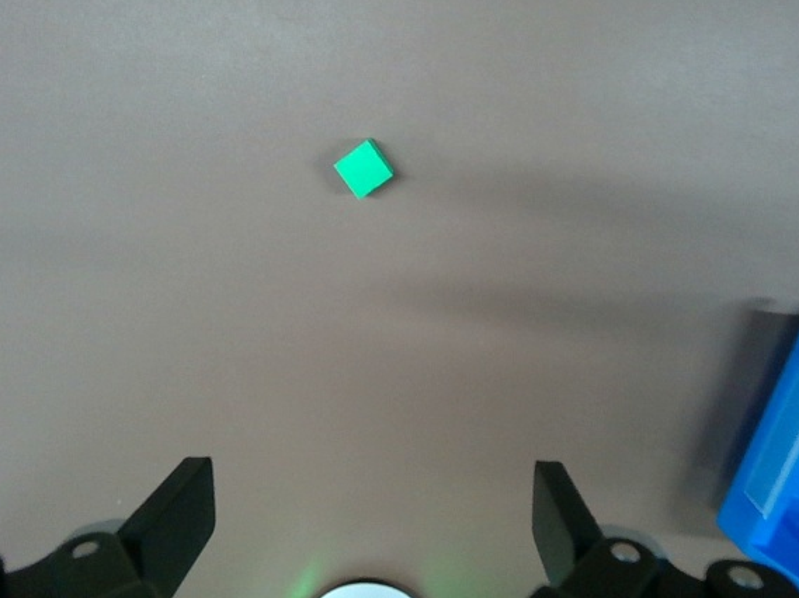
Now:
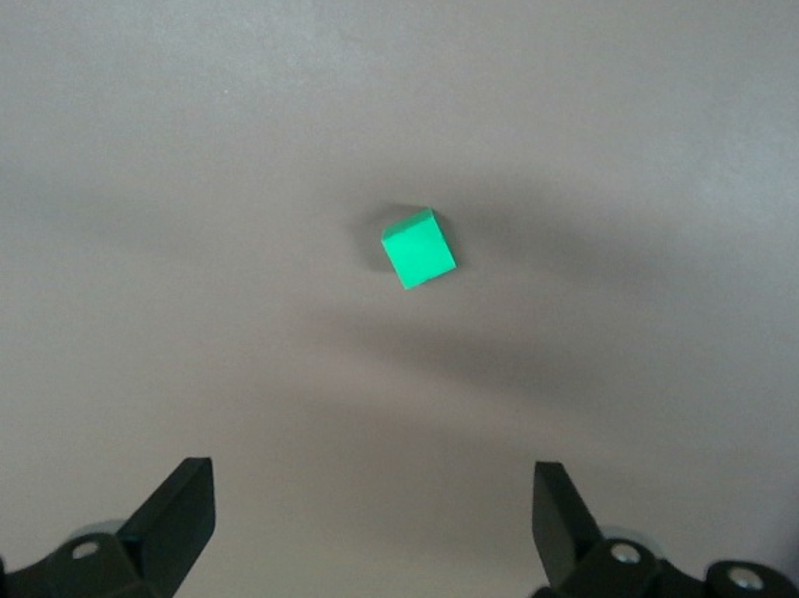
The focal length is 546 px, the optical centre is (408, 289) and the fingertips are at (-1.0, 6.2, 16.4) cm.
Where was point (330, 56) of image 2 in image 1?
[274, 35]
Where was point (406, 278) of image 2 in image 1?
[357, 190]
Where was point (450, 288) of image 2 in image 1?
[394, 195]
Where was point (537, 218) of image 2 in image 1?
[450, 130]
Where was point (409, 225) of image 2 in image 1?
[352, 150]
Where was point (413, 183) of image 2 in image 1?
[352, 120]
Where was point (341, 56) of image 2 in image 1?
[282, 34]
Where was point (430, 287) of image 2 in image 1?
[378, 195]
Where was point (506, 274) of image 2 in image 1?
[435, 177]
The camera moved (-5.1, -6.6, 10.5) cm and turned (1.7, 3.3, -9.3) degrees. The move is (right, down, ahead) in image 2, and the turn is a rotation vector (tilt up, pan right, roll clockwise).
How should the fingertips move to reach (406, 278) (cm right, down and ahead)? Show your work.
Match in image 1: (357, 190)
Lens distortion: small
With the camera's turn undone = (357, 190) rotated by (-1.7, -3.3, 9.3) degrees = (341, 197)
Shift in y = 197 - 278 = -81 px
Pixels from centre = 197 - 289 = -92 px
Depth = (focal length * move down - pixels from centre * move ahead) / shift = (546 * (-6.6) - (-92) * 10.5) / (-81) = (-3603.6 - (-966)) / (-81) = -2637.6 / (-81) = 32.6 cm
Right of the camera = (x - centre x) * depth / focal length = (406 - 408) * 32.6 / 546 = -0.1 cm
Down from the camera = (y - centre y) * depth / focal length = (278 - 289) * 32.6 / 546 = -0.7 cm
Offset = (right, down, depth) - fingertips = (-0.1, -0.7, 32.6) - (-1.0, 6.2, 16.4) = (0.9, -6.9, 16.2) cm
Is that point where the fingertips would close? no
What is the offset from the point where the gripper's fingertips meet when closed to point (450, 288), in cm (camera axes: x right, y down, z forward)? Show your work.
Match in image 1: (394, 195)
Lens distortion: small
With the camera's turn undone = (394, 195) rotated by (-1.7, -3.3, 9.3) degrees = (377, 208)
Shift in y = 208 - 288 = -80 px
Pixels from centre = 208 - 289 = -81 px
Depth = (focal length * move down - pixels from centre * move ahead) / shift = (546 * (-6.6) - (-81) * 10.5) / (-80) = (-3603.6 - (-850.5)) / (-80) = -2753.1 / (-80) = 34.4 cm
Right of the camera = (x - centre x) * depth / focal length = (450 - 408) * 34.4 / 546 = 2.6 cm
Down from the camera = (y - centre y) * depth / focal length = (288 - 289) * 34.4 / 546 = -0.1 cm
Offset = (right, down, depth) - fingertips = (2.6, -0.1, 34.4) - (-1.0, 6.2, 16.4) = (3.6, -6.3, 18.0) cm
Is that point where the fingertips would close? no
